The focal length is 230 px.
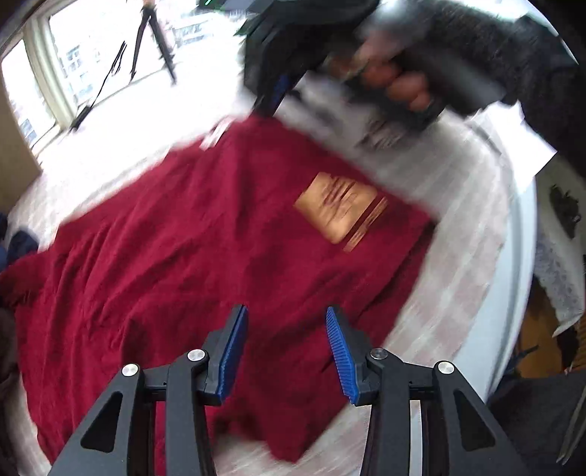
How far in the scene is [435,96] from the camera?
108 mm

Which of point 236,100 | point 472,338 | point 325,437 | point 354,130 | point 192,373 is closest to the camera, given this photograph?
point 192,373

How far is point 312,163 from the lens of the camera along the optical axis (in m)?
0.205

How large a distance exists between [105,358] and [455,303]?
10.90 inches

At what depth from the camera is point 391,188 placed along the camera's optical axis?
207 mm

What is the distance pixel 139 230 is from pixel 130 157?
12.5 cm

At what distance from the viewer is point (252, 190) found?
18.4 cm

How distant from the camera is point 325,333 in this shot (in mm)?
134

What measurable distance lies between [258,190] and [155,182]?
104 millimetres

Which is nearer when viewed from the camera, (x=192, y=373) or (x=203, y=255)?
(x=192, y=373)

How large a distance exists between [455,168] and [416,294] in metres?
0.206

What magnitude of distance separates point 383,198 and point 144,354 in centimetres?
21.9

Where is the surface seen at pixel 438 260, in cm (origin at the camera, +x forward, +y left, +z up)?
(17.1, -12.8, -1.8)

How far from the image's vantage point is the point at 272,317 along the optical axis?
0.133 m

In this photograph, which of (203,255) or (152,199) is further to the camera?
(152,199)

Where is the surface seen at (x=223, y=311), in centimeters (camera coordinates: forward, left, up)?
(13.4, 4.4, -4.6)

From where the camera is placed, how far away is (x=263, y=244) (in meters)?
0.158

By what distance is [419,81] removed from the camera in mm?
106

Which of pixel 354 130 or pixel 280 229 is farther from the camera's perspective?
pixel 354 130

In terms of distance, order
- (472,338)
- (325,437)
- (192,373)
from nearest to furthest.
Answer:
(192,373) < (325,437) < (472,338)

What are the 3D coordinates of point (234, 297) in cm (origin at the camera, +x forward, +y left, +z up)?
(13.8, 3.7, -3.8)

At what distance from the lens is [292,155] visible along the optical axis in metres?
0.208

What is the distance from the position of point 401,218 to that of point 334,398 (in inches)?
5.80
